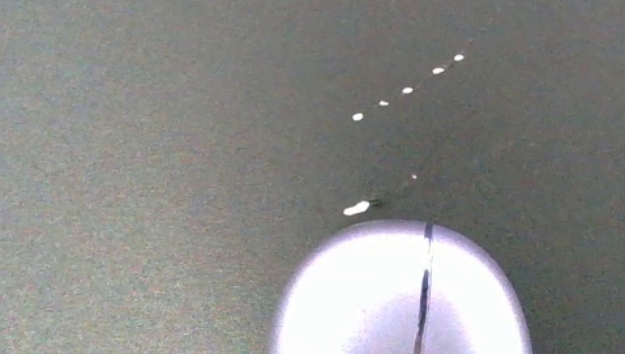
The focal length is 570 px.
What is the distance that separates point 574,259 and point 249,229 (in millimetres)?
69

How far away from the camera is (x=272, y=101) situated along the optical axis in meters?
0.130

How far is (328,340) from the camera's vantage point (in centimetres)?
9.6

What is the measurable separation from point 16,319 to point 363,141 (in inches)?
3.30

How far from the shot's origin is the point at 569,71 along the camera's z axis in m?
0.120

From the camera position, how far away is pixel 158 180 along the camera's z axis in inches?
5.19

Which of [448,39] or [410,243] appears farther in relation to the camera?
[448,39]

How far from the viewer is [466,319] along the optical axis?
9.4cm

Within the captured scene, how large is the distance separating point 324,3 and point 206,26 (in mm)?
29

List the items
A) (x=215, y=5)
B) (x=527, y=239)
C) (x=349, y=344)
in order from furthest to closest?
(x=215, y=5) > (x=527, y=239) > (x=349, y=344)

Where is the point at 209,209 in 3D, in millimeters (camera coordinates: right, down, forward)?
(-22, 7, 129)

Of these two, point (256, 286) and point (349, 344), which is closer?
point (349, 344)

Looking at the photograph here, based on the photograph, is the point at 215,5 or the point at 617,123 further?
the point at 215,5

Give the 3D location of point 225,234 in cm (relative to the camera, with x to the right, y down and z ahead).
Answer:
(-1.8, 1.2, 12.7)

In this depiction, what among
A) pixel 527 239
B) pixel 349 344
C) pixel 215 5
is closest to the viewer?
pixel 349 344

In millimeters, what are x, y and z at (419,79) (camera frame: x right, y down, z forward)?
(24, -22, 126)

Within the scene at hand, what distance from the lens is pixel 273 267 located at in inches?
4.89

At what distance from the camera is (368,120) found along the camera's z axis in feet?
0.413

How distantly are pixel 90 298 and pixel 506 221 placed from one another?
9.1 centimetres

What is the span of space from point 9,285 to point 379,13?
102 mm

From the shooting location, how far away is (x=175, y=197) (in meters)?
0.131

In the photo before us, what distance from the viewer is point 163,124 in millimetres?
134

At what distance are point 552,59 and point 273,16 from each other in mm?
66
